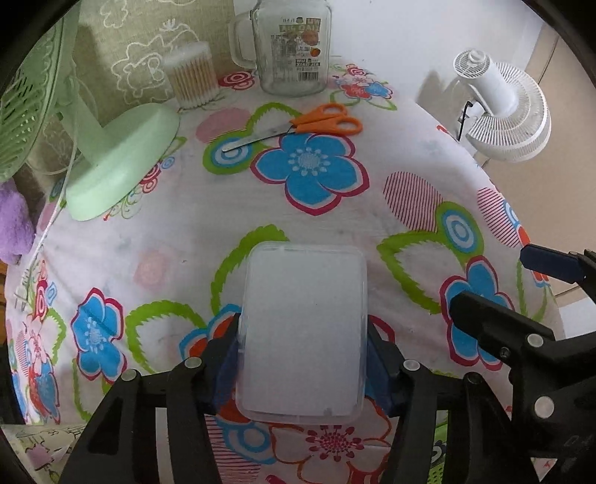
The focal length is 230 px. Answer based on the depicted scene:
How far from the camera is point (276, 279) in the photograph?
0.339 ft

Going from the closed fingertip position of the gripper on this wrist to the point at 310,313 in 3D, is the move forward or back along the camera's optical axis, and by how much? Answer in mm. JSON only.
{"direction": "back", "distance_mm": 33}

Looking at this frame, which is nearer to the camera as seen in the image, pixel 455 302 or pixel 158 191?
pixel 455 302

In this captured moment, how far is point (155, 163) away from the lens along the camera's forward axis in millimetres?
173

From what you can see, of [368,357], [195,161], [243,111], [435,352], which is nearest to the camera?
[368,357]

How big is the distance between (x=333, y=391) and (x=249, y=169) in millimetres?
157

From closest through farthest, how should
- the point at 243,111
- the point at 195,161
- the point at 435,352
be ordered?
1. the point at 435,352
2. the point at 195,161
3. the point at 243,111

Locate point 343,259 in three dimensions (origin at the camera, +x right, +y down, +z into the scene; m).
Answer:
(0.020, 0.000, 0.107)

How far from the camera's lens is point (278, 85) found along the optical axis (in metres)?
0.188

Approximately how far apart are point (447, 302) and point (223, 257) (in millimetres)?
148

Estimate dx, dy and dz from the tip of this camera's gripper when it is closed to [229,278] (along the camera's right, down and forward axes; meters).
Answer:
(-0.042, -0.023, 0.003)

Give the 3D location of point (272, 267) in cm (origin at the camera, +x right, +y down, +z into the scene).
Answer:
(-1.3, 0.4, 10.5)

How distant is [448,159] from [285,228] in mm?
173

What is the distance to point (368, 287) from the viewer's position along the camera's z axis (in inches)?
5.14

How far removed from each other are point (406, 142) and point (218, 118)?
0.188 meters

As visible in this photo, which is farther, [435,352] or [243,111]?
[243,111]

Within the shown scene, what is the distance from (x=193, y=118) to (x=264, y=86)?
0.085 metres

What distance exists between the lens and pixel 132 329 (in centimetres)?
12.1

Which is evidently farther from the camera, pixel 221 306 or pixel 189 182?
pixel 189 182

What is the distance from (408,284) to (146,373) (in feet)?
0.582

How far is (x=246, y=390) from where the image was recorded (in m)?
0.086

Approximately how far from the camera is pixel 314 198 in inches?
6.02

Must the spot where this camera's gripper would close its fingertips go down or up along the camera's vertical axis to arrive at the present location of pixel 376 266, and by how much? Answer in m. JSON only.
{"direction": "up", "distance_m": 0.031}

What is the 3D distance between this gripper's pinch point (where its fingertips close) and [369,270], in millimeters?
51

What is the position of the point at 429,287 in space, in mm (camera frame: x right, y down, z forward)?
(83, 18, 129)

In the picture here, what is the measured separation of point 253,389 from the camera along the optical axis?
86 mm

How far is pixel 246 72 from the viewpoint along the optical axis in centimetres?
23.7
